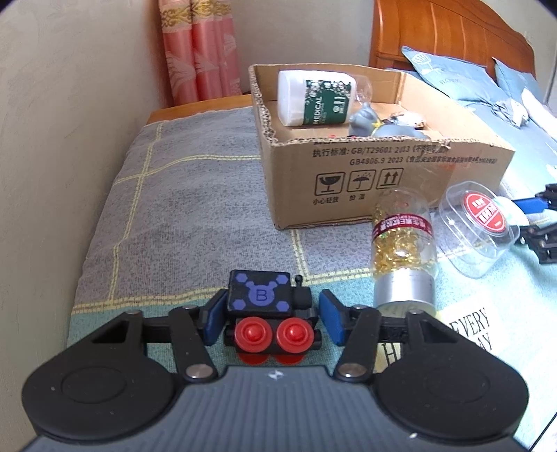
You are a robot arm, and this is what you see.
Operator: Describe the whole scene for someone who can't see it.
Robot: A dark gripper holds a small object with a blue top and two red round parts over a grey and blue cloth. Behind it are an open cardboard box with a few items inside and some clear containers. A wooden headboard and blue bedding are visible in the background.
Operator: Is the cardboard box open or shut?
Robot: Open
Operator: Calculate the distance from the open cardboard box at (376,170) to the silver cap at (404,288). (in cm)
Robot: 8.4 cm.
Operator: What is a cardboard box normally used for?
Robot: It is normally used for storing or carrying things.
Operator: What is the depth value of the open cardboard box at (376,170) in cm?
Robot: 16.7 cm.
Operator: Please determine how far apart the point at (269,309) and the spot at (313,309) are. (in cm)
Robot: 2.4 cm.
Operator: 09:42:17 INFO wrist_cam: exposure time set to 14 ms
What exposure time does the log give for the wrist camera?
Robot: The log gives an exposure time of 14 ms.
